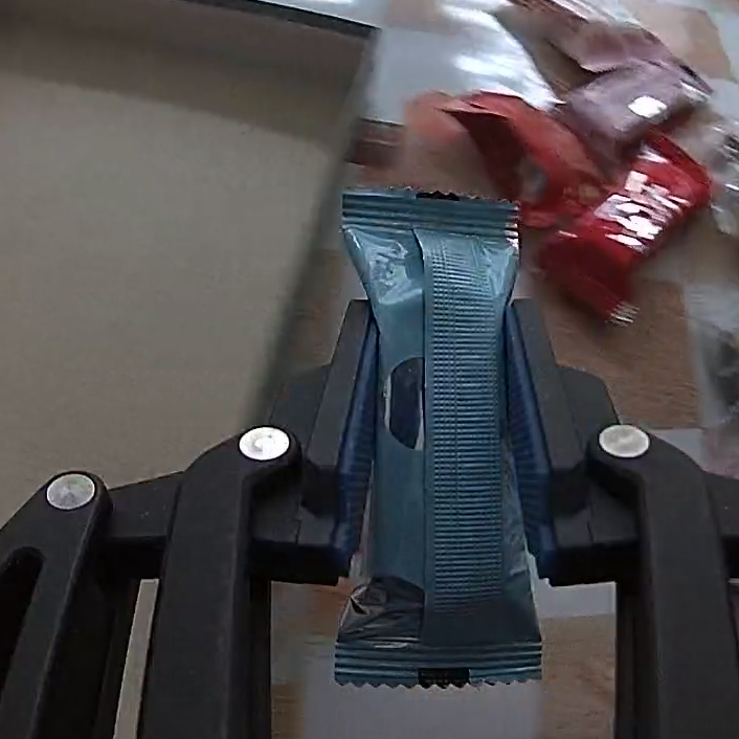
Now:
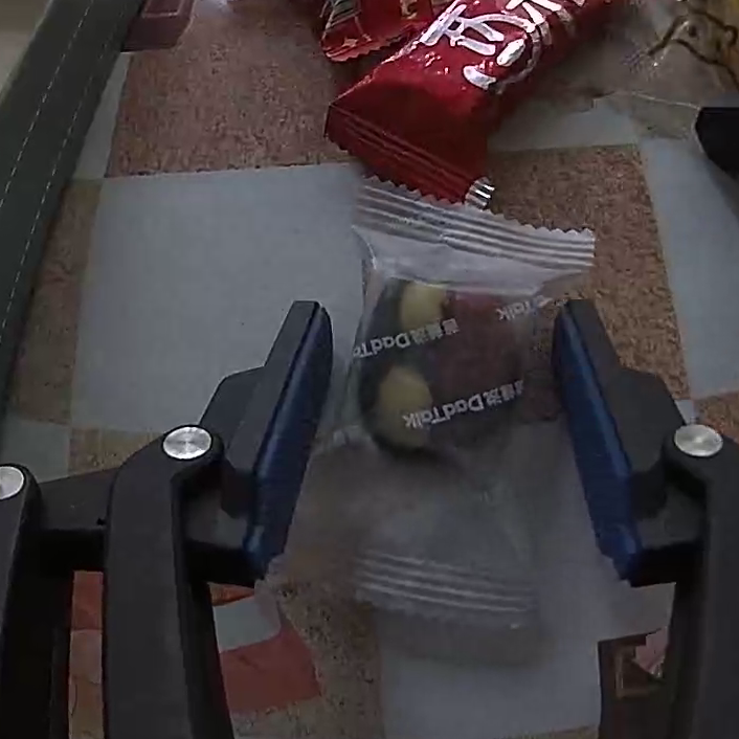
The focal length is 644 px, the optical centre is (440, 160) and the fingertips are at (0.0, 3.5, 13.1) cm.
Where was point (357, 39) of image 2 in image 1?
[543, 210]
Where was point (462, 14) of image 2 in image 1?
[616, 201]
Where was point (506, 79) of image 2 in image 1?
[639, 248]
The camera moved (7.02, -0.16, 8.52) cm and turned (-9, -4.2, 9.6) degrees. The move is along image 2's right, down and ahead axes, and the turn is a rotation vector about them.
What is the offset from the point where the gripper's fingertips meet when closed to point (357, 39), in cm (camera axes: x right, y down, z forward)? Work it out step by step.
Same point in image 1: (543, 210)
Lens distortion: small
Corrected for the turn = (543, 210) rotated by (9, 4.2, -9.6) degrees = (591, 87)
Disparity in x = 591 - 357 = 234 px
Pixels from centre = 591 - 440 = 151 px
Depth = (focal length * move right - pixels from centre * move ahead) / disparity = (644 * 7.02 - 151 * 8.52) / 234 = (4520.88 - 1286.52) / 234 = 3234.36 / 234 = 13.8 cm
Right of the camera = (x - centre x) * depth / focal length = (357 - 440) * 13.8 / 644 = -1.8 cm
Down from the camera = (y - centre y) * depth / focal length = (39 - 160) * 13.8 / 644 = -2.6 cm
Offset = (right, down, depth) - fingertips = (-1.8, -2.6, 13.8) - (0.0, 3.5, 13.1) = (-1.8, -6.1, 0.7) cm
Between the fingers? no
